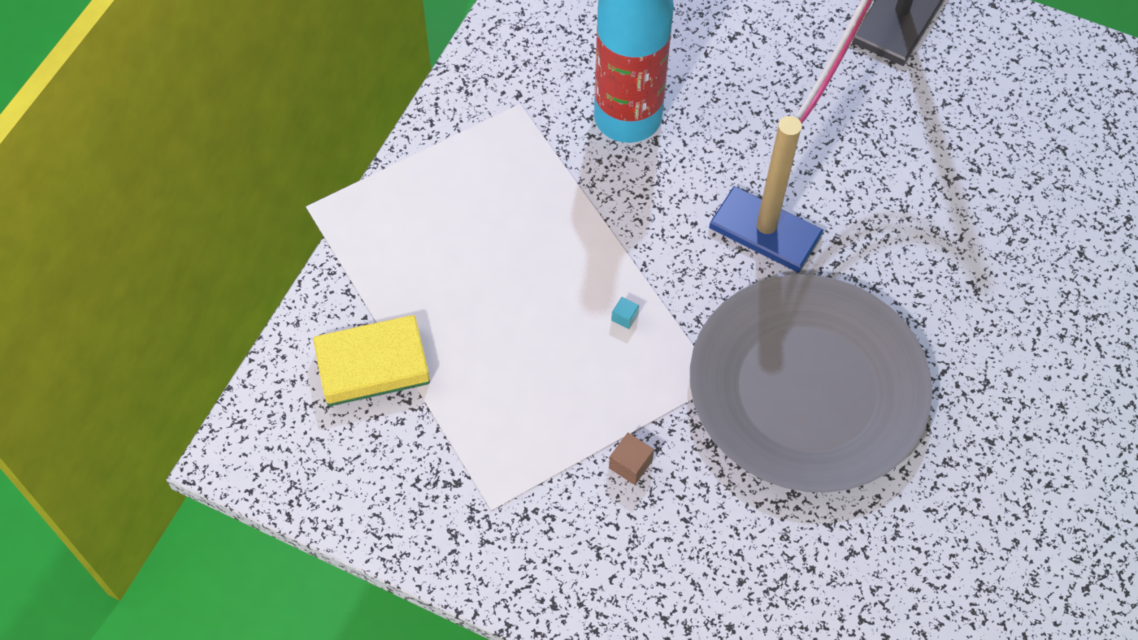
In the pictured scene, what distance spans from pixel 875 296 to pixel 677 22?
0.42m

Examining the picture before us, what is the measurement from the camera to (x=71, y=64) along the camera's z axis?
150.9cm

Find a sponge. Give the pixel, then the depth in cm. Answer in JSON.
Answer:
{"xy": [371, 361], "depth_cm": 148.7}

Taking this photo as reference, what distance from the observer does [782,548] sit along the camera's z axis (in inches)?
56.27

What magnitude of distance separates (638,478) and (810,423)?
0.592 ft

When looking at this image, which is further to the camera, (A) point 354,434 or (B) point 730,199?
(B) point 730,199

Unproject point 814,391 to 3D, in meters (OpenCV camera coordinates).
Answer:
(0.244, 0.071, 1.501)

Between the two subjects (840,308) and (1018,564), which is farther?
(840,308)

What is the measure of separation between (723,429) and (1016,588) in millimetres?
311

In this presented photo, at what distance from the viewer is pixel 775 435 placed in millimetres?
1478

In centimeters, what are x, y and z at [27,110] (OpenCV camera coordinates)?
(-52.9, -20.4, 147.0)

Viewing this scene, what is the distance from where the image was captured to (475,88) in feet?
5.51

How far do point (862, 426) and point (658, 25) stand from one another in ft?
1.46

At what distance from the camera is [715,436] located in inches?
57.38

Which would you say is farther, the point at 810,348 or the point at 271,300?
the point at 271,300

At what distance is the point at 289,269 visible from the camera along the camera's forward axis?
2240mm

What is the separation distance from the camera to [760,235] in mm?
1576

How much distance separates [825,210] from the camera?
1608 mm
